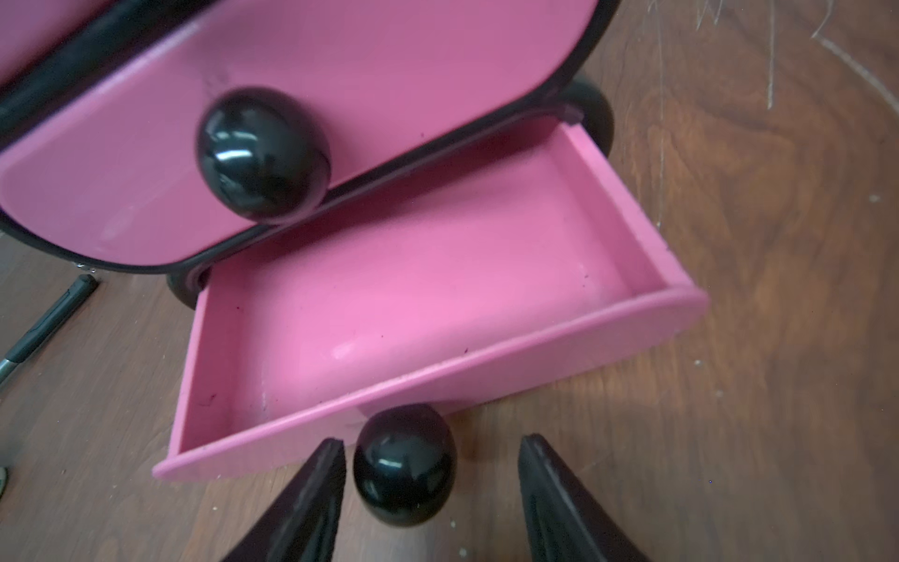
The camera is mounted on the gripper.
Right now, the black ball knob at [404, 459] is 0.7 inches from the gripper tips.
